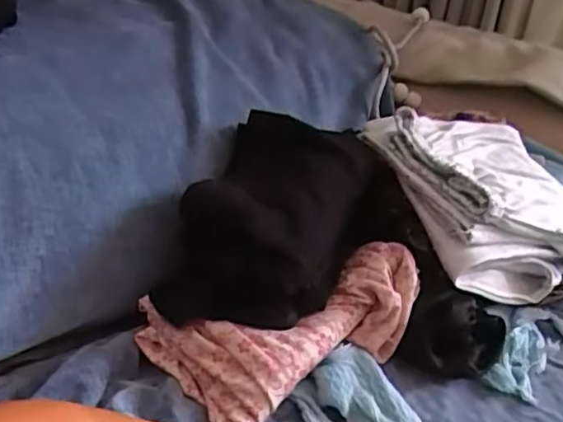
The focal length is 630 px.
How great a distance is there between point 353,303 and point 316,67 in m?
0.359

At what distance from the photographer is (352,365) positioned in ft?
1.691

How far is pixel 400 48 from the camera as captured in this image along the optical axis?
102.2 cm

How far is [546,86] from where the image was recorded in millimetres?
900

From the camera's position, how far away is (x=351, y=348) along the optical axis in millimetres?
527

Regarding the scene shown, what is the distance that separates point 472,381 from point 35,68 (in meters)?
0.470

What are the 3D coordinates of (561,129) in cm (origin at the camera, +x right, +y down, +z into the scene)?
(38.6, -11.2, 87.6)

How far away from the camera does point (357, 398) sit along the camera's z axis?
1.628 feet

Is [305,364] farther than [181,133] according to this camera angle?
No

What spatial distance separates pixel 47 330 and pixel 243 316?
153 mm

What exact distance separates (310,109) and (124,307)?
353mm

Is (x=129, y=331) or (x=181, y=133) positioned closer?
(x=129, y=331)

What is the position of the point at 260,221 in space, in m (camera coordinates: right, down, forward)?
(-0.017, 0.008, 0.510)

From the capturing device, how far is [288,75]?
2.551ft

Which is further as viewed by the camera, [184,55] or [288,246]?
[184,55]

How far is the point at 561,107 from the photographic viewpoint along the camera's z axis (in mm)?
873

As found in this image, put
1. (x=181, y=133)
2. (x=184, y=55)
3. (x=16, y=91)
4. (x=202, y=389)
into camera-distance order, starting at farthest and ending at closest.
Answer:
(x=184, y=55) > (x=181, y=133) > (x=16, y=91) > (x=202, y=389)

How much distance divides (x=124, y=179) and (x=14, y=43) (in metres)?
0.163

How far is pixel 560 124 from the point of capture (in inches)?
34.59

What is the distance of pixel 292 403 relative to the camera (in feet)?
1.629

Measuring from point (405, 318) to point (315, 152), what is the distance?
0.174 metres

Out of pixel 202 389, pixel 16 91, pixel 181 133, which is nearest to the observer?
pixel 202 389

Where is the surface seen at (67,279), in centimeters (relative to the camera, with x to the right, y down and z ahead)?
(-17.1, 5.5, 49.9)
